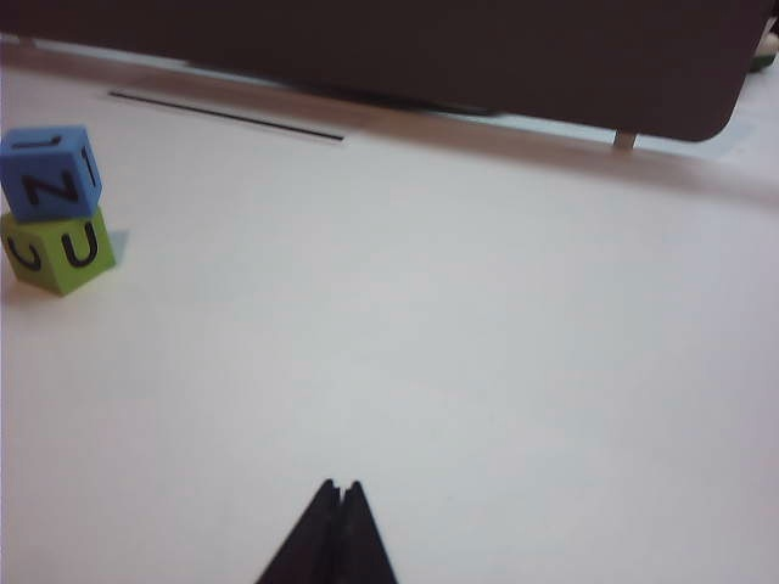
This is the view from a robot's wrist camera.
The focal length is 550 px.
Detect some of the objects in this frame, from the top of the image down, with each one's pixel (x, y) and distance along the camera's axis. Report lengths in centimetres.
dark brown panel: [673, 68], 60.3 cm
blue letter block: [46, 173], 37.6 cm
green letter block: [59, 257], 39.6 cm

